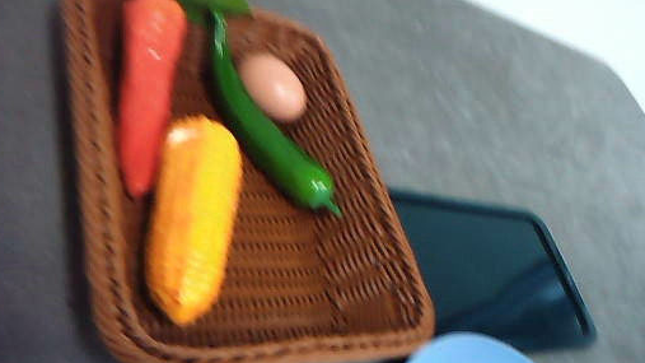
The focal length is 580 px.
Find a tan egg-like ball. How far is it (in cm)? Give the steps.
Location: (275, 85)
Opposite edges: (256, 103), (291, 68)
Apparent size = √((291 - 256)² + (103 - 68)²) = 49 px
Real size ≈ 4.0 cm
Distance from the camera = focal length · real size / apparent size = 580 · 4.0 / 49 = 47.3 cm
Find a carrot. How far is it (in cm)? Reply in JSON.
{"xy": [148, 75], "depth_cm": 36.0}
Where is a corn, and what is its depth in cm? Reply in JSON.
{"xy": [194, 218], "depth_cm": 31.4}
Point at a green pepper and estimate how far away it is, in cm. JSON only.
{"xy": [269, 139], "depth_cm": 41.3}
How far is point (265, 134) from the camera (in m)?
0.414
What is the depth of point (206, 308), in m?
0.315
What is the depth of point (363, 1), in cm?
69.7
